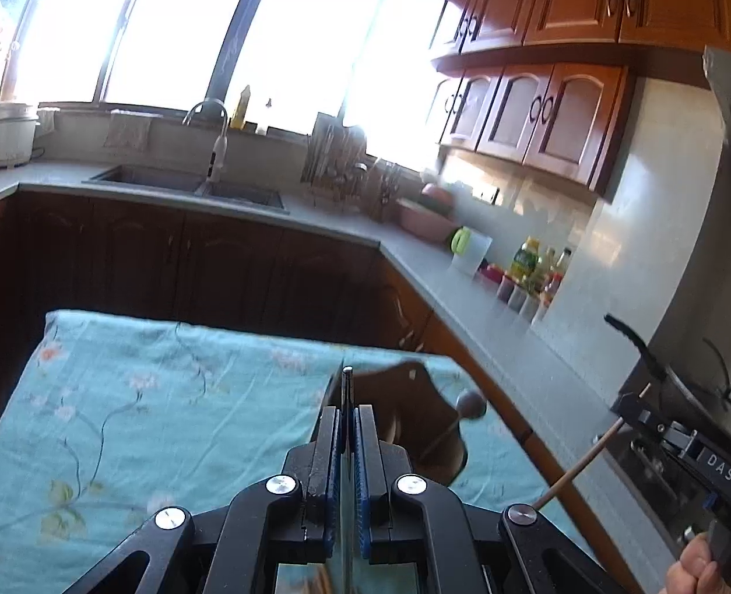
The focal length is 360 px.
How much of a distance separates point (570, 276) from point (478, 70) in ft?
3.391

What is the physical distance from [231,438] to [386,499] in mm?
380

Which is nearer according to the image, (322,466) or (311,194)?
(322,466)

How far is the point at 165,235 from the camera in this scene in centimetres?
108.5

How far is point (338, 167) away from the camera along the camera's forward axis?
1.524 meters

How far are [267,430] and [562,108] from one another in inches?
46.87

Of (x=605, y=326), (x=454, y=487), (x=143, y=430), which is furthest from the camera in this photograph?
(x=605, y=326)

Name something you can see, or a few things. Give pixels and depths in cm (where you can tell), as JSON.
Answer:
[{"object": "teal floral cloth", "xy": [127, 407], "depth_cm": 35.7}, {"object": "grey counter", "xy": [477, 291]}, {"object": "stove", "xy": [648, 471]}, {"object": "sink", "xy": [186, 180], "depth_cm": 135.3}, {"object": "thin metal chopstick", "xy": [346, 390]}, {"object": "spoon", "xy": [471, 405], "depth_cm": 35.2}]

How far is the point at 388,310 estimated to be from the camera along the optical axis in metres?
1.194

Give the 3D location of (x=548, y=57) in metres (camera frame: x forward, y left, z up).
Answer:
(0.901, -0.628, 0.819)

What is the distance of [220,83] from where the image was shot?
1.475m

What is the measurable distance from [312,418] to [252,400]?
88mm

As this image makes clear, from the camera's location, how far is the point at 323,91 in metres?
1.667

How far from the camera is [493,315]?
1004mm

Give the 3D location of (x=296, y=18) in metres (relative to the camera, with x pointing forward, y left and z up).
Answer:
(1.443, 0.327, 1.471)

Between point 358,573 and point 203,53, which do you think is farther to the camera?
point 203,53

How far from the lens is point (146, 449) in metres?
0.319

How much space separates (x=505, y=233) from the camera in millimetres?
1490
